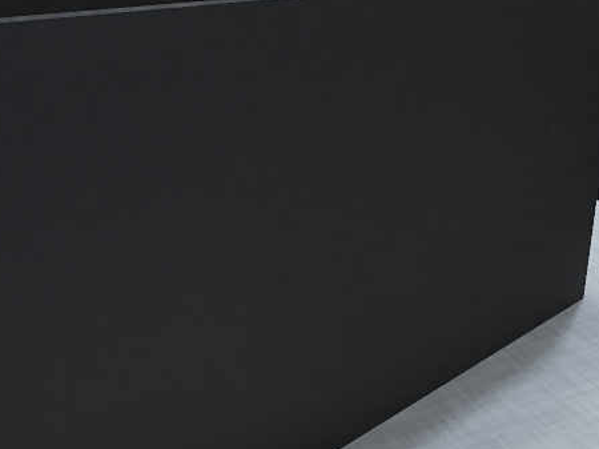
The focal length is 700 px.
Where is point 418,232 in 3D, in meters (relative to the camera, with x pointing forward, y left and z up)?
(0.347, -0.059, -0.004)

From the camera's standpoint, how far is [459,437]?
359 millimetres

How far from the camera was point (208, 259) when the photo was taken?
0.270 m

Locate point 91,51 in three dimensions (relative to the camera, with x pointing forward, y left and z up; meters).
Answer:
(0.219, 0.064, 0.053)

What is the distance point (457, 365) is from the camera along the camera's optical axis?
15.92 inches

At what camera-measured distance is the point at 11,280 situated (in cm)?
22.5

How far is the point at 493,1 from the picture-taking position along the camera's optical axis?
333mm

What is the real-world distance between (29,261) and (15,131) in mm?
42

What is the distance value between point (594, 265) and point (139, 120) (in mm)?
413

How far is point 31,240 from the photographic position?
225 mm

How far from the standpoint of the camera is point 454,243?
0.368 metres

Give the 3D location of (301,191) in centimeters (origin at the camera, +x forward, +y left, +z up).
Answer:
(29.0, -0.1, 1.4)

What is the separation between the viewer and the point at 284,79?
0.880 feet

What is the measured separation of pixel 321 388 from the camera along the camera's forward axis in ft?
1.094
